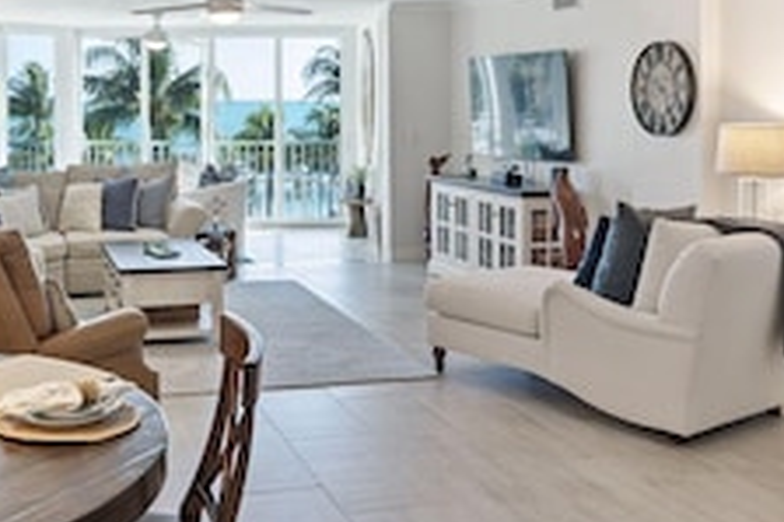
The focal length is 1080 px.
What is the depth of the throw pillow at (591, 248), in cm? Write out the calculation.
Edge pixels: (603, 215), (582, 288)
Physical span ≈ 38.4 cm
Span in pixels = √((603 − 582)² + (288 − 215)²) = 76 px
Depth = focal length × physical span / span in pixels = 1080 × 38.4 / 76 = 545.7 cm
